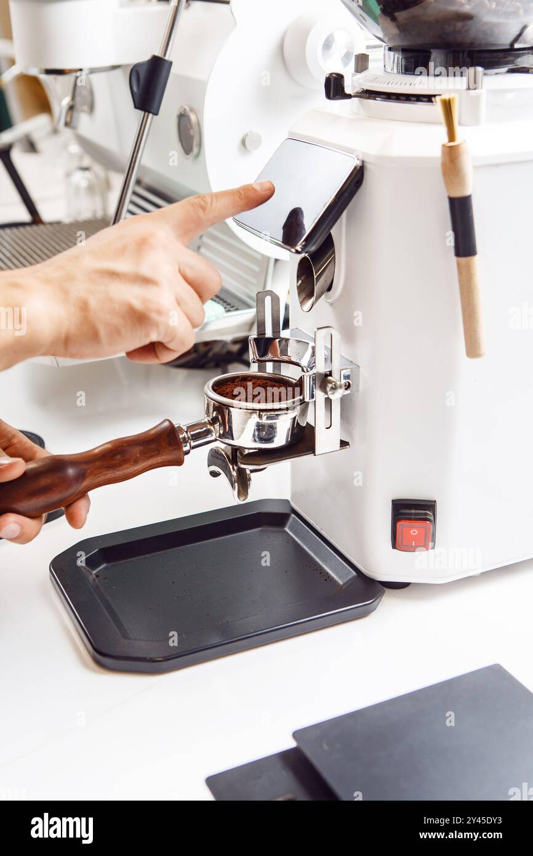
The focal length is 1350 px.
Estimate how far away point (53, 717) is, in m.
0.825
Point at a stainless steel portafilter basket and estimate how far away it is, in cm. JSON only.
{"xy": [250, 412], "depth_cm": 85.6}
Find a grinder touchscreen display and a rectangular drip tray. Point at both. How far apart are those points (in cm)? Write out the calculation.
Grinder touchscreen display: at (300, 192), depth ≈ 85.0 cm
Rectangular drip tray: at (207, 587), depth ≈ 92.2 cm
Difference across the image ≈ 26.4 cm
Depth difference = 92.2 - 85.0 = 7.2 cm
Distance = √(difference across the image² + depth difference²) = √(26.4² + 7.2²) = 27.4 cm
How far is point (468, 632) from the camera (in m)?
0.889
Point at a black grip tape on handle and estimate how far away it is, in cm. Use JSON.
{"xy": [463, 226], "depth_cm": 79.1}
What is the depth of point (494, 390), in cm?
87.2
